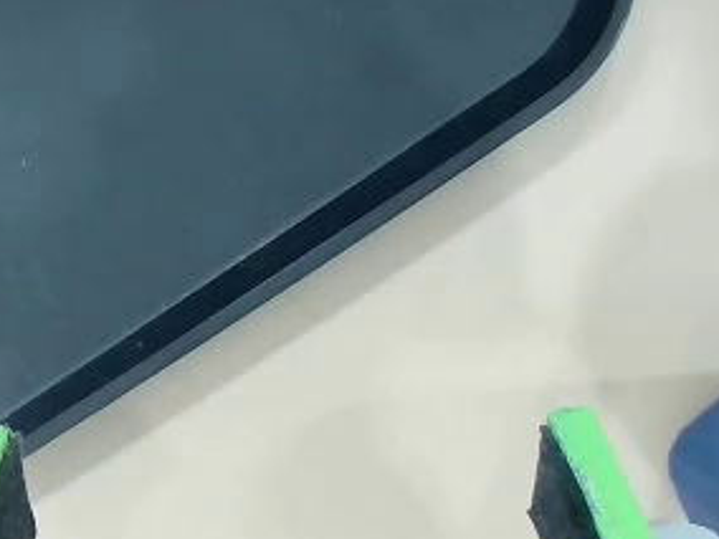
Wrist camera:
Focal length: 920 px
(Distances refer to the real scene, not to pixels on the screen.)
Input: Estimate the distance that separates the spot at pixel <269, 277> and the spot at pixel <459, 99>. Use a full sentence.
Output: Taking depth into account, the spot at pixel <269, 277> and the spot at pixel <459, 99> are 7.2 centimeters apart.
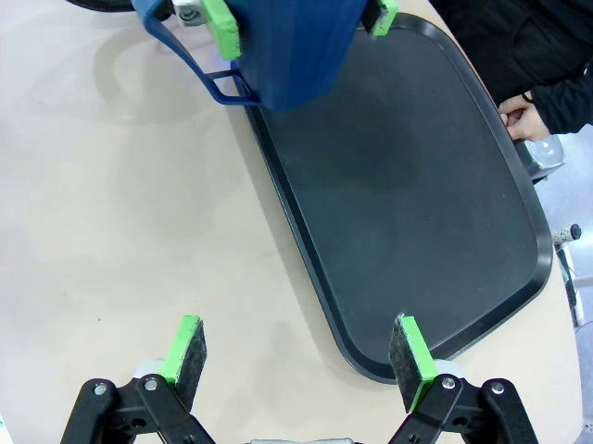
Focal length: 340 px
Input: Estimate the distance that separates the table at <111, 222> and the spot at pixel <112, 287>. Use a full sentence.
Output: Taking depth into account, the table at <111, 222> and the spot at pixel <112, 287> are 5.1 centimeters apart.
